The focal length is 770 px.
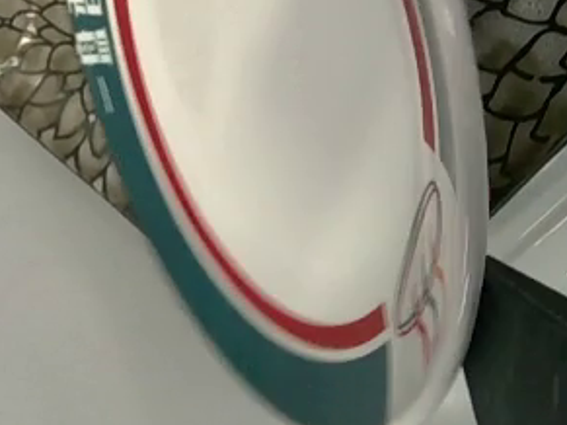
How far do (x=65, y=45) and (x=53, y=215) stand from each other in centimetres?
6.8

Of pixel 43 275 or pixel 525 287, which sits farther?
pixel 43 275

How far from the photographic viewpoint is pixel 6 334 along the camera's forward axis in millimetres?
276

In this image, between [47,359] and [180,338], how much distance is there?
51mm

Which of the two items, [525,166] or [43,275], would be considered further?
[43,275]

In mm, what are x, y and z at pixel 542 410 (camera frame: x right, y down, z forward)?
(36, 27, 112)

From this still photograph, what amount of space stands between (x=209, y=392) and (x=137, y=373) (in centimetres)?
2.8

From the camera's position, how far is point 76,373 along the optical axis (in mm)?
278

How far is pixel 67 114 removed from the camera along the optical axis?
29.6 cm

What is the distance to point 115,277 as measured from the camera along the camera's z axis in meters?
0.30

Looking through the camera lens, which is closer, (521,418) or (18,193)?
(521,418)

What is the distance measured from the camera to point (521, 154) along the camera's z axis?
20.7 cm

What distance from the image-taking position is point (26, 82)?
0.967 feet

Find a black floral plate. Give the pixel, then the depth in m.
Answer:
(527, 18), 0.193 m

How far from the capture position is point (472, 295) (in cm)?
12.4

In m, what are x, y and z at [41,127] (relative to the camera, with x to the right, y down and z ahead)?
(-0.098, -0.034, 0.303)

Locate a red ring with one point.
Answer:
[273, 59]

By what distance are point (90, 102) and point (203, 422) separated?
0.13m

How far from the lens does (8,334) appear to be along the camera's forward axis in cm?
27.6
